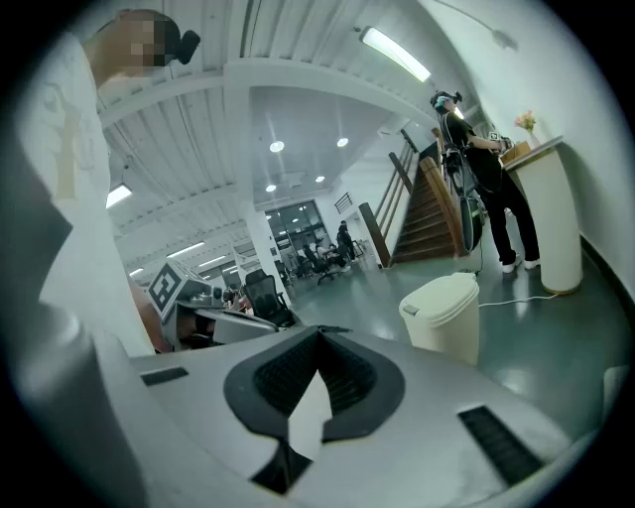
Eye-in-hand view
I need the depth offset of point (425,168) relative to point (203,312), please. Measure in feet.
4.5 feet.
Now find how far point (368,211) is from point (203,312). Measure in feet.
9.8 feet.
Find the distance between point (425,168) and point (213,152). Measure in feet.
9.5 feet.
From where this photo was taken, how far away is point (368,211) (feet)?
9.1 feet.
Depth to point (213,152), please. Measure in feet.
5.5 feet.
